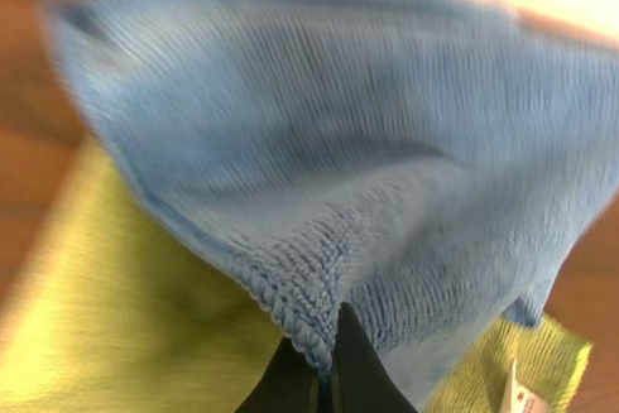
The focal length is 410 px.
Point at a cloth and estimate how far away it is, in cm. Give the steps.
Pixel: (379, 147)
Endpoints: (52, 54), (569, 250)
Span in the image = √((569 − 52)² + (250 − 54)²) = 553 px
Physical span ≈ 23.9 cm
Depth = focal length × physical span / span in the image = 410 × 23.9 / 553 = 17.7 cm
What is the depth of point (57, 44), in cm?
13.5
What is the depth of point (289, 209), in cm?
14.3
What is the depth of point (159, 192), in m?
0.137
